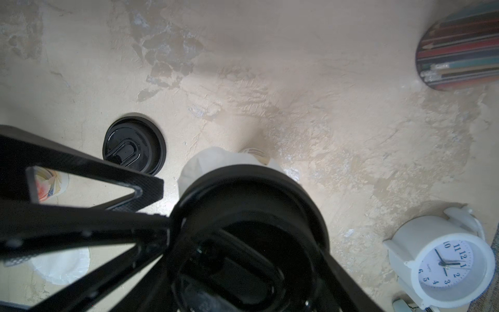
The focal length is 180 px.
### To put the white clock at (442,261) where the black lid at (134,147) is, should it go right or left in the photo?
A. left
B. right
A.

### Vertically in the image, from the white clock at (442,261) to the black lid at (134,147): up or down?
A. up
B. down
A.

